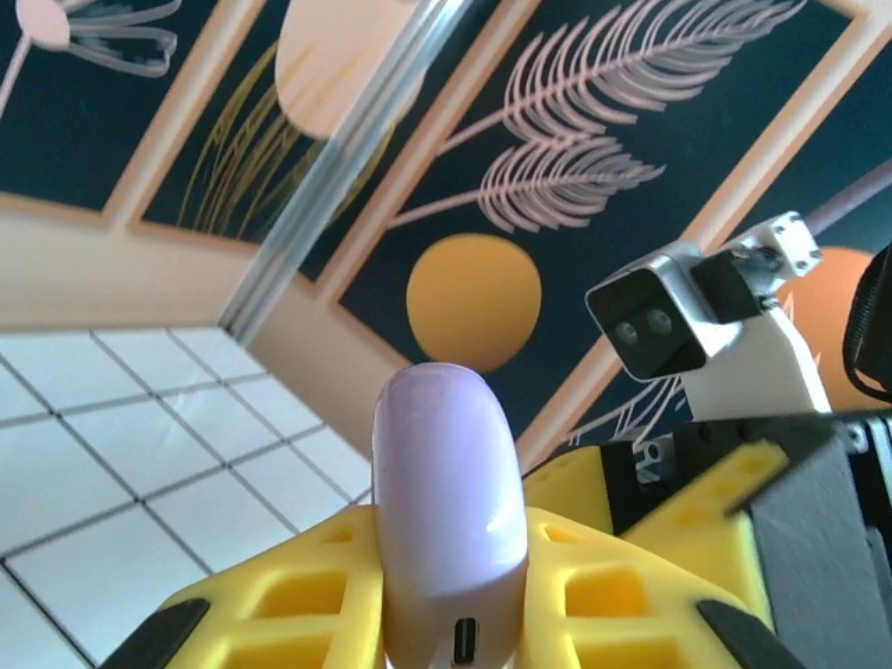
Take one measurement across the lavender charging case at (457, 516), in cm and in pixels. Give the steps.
Actual span ≈ 1.9 cm
Edge pixels: (380, 522), (524, 511)
Span in the image = √((524 − 380)² + (522 − 511)²) = 144 px
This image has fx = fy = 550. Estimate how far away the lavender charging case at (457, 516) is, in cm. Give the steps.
Distance = focal length × actual span / span in the image = 550 × 1.9 / 144 = 7.3 cm
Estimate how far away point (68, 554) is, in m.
0.337
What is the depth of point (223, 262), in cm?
70.3
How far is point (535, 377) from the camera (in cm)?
69.5
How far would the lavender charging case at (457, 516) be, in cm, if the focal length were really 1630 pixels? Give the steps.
Distance = focal length × actual span / span in the image = 1630 × 1.9 / 144 = 21.5 cm
